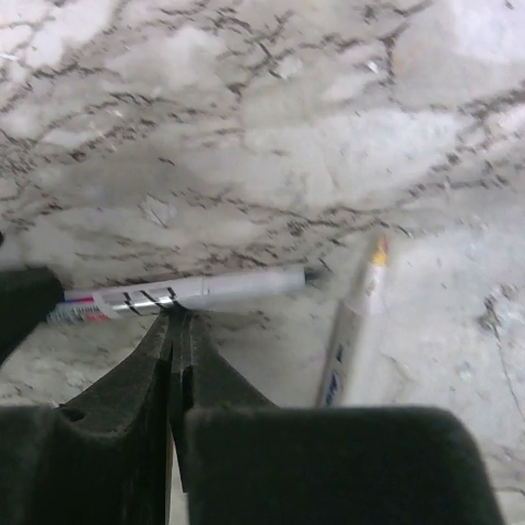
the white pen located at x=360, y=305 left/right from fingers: 53 millimeters right
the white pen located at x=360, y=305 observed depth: 137 millimeters
